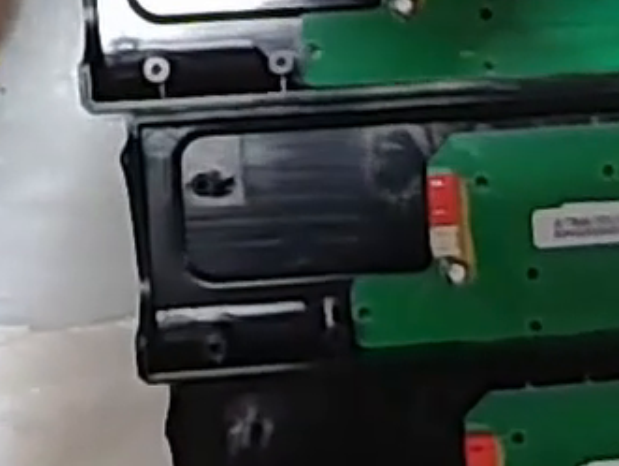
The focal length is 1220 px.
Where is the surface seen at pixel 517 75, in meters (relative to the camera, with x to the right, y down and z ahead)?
(0.054, -0.041, 0.312)

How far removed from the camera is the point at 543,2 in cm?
31.0

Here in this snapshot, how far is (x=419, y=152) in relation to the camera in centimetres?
32.0

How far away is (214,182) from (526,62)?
0.288 feet

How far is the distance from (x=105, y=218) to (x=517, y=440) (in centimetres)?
12.3

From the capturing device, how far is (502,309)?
1.045ft

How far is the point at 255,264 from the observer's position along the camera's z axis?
326 millimetres

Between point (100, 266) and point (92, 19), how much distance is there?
0.064 m

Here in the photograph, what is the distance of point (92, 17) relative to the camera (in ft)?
1.042

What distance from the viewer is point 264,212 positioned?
325mm

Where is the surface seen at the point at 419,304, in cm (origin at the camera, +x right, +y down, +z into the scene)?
(2.9, 1.9, 31.9)

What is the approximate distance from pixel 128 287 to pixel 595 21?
0.459ft

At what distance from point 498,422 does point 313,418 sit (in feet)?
0.163

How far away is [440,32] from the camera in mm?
311

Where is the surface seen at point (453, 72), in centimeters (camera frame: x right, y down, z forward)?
(3.7, -4.2, 31.2)

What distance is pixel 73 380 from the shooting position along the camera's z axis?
0.326 meters

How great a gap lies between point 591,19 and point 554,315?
0.078 metres

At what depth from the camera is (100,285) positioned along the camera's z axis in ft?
1.068
